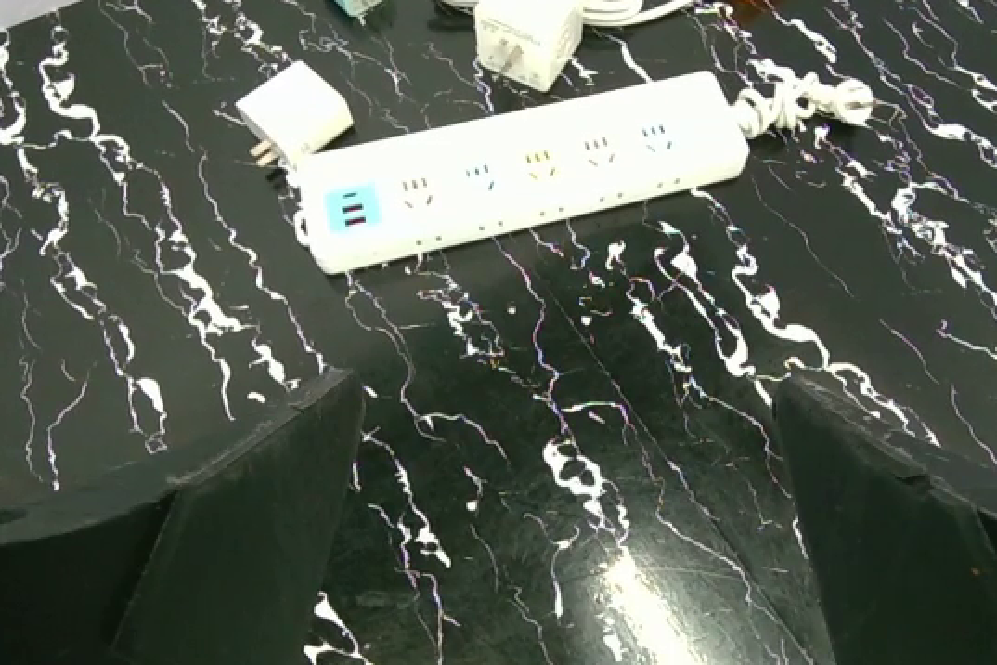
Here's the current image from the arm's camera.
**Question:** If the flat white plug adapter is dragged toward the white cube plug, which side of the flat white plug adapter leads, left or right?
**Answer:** right

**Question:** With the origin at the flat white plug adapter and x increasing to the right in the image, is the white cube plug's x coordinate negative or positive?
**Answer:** positive

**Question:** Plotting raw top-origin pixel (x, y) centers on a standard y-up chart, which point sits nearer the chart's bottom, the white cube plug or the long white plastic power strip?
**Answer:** the white cube plug

